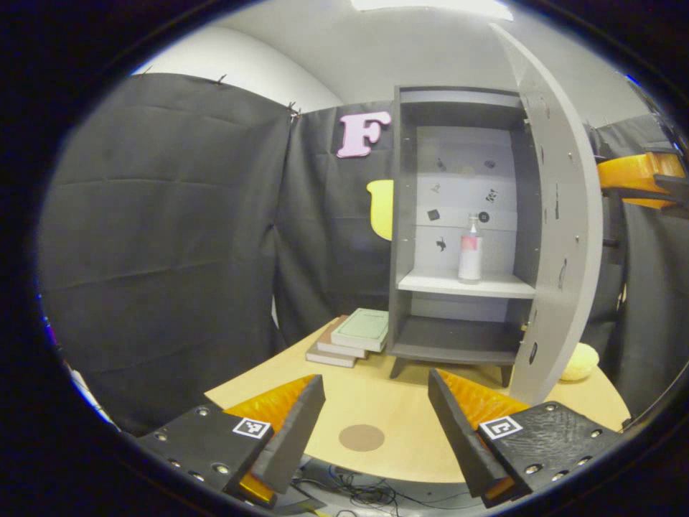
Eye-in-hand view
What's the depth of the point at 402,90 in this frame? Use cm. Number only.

47.2

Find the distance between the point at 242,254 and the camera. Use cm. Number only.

104.5

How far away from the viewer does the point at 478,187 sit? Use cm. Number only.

67.6

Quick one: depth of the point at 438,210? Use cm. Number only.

75.1

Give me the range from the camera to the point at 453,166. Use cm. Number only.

70.6

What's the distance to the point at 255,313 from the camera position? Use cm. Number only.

108.5

